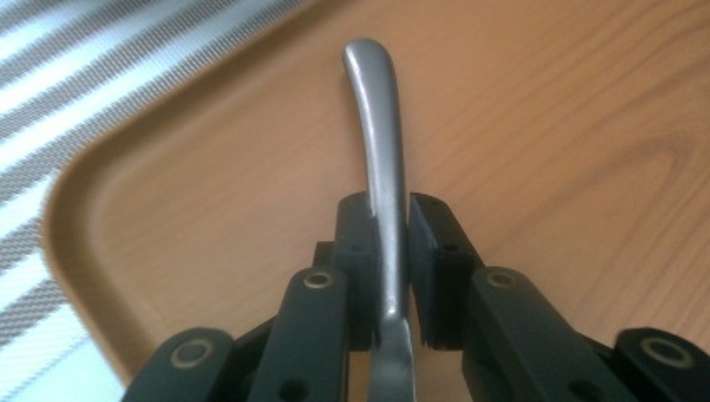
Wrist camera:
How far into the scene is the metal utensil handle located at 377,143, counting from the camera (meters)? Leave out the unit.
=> 0.102
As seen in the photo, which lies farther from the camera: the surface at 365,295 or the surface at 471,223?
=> surface at 471,223
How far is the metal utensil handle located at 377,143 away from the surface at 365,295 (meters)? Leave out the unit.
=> 0.046
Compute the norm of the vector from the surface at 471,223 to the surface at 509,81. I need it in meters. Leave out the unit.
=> 0.067
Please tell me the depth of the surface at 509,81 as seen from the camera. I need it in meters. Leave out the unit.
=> 0.156
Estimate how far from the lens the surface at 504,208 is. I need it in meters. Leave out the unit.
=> 0.141
